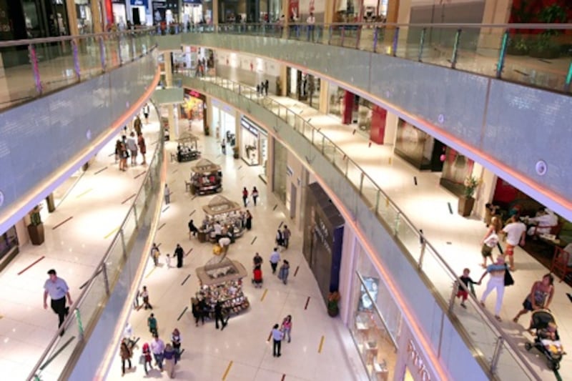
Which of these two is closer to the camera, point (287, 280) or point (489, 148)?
point (489, 148)

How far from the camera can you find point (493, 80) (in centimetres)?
676

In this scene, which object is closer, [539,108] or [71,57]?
[539,108]

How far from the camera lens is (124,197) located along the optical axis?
46.9ft

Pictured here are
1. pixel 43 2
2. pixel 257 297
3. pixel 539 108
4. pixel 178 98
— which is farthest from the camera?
pixel 178 98

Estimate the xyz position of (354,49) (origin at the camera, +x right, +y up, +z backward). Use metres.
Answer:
(1.95, 4.02, -13.22)

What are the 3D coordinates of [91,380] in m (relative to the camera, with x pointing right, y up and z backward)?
(-2.77, -2.71, -6.59)

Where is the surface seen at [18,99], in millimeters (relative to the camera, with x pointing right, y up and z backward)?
(-3380, 1149, -5863)

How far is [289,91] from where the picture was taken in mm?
28312

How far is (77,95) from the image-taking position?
296 inches

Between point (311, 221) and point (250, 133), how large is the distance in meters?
13.9

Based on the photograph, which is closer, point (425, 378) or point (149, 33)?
point (425, 378)

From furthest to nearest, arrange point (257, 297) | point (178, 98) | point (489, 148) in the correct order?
point (178, 98) > point (257, 297) > point (489, 148)

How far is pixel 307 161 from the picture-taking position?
16.5m

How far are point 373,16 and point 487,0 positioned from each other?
804cm

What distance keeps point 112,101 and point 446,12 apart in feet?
32.5

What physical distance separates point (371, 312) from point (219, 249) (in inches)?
323

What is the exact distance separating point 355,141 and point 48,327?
1312 cm

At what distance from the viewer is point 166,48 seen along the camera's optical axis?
2697 centimetres

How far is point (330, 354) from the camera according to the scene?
47.7 feet

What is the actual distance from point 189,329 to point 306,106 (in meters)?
14.0

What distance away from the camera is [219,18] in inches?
1479

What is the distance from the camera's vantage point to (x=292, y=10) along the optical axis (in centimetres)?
2725
